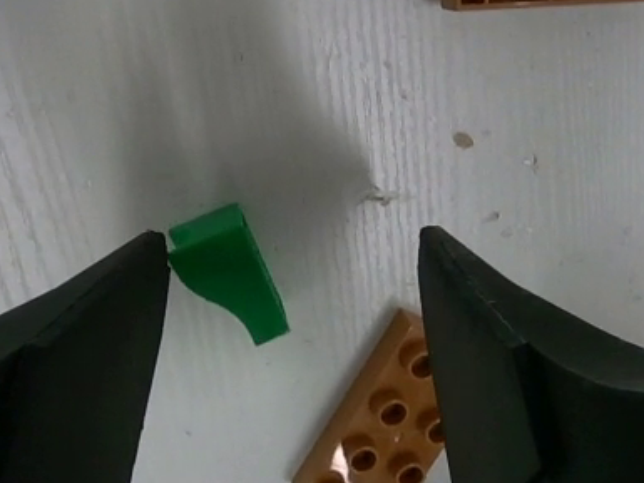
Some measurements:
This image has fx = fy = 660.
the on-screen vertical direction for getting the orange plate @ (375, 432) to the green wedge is up
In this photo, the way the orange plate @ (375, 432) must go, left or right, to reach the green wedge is left.
